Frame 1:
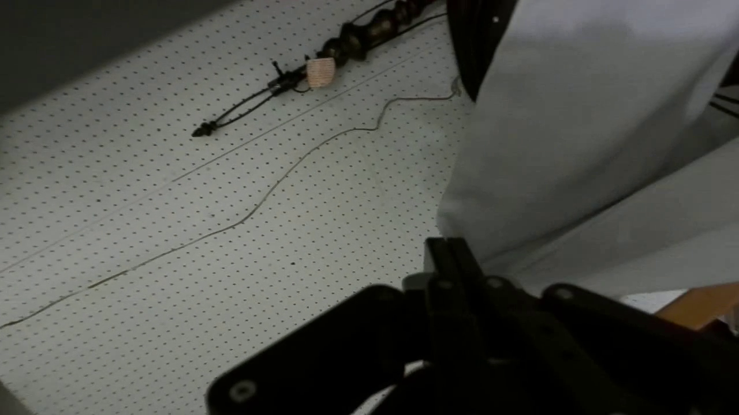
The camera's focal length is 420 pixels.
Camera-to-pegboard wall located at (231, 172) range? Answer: 82.8 cm
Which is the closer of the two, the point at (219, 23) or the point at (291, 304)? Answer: the point at (219, 23)
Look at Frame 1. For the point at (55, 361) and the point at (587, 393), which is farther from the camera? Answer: the point at (55, 361)
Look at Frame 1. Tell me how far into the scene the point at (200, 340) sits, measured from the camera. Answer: 88.7 cm
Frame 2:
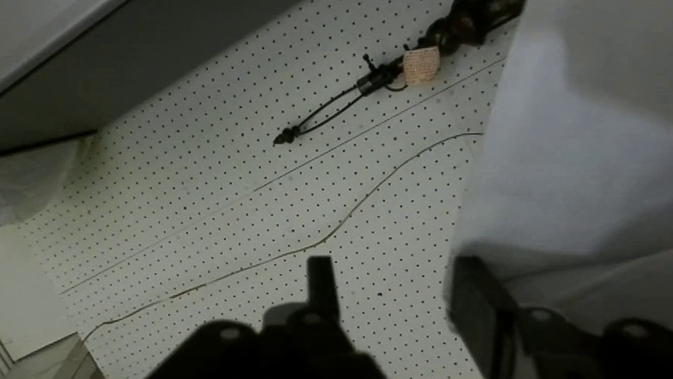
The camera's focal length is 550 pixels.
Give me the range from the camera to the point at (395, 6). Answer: 86.8 cm
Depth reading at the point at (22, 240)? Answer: 105.0 cm
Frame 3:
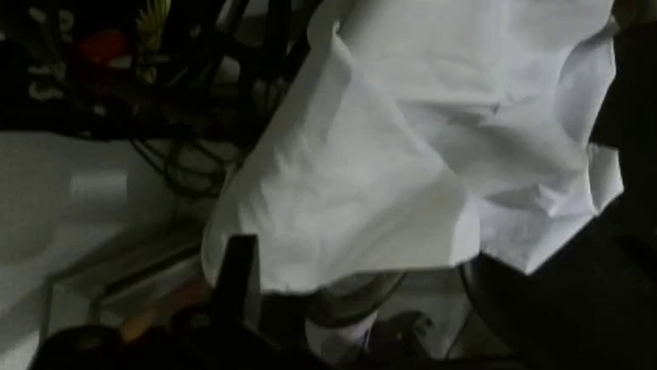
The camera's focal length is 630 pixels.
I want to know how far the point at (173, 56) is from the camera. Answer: 103.8 cm
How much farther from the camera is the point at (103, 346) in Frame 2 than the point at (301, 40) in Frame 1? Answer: 24.2 cm
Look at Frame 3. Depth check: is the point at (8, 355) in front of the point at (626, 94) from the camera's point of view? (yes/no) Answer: no
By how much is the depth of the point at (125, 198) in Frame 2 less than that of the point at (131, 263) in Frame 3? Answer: 34.8 cm
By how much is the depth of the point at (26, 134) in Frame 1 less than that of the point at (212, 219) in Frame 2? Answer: 23.2 cm
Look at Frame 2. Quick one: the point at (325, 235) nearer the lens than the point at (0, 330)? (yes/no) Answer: yes
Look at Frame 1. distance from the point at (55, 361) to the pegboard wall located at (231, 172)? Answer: 50.3 cm
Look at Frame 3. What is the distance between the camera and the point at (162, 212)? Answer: 142.0 cm
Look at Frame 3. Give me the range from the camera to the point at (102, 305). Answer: 118.2 cm
